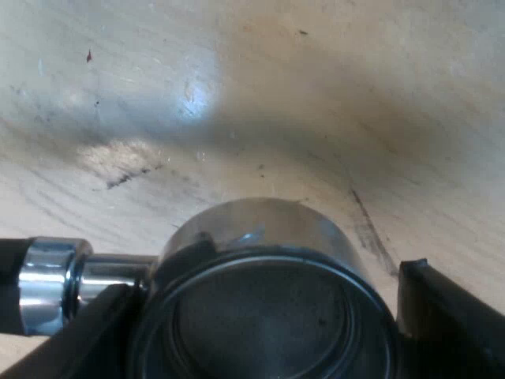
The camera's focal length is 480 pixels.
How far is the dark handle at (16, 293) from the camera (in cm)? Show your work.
Actual size ≈ 2.4 cm
Opposite edges: (16, 239), (16, 333)
Size in the image = 333 - 239 = 94 px
Distance = focal length * actual size / size in the image = 480 * 2.4 / 94 = 12.3 cm
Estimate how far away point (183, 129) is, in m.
0.25
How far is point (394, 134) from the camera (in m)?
0.25
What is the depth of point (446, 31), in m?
0.23
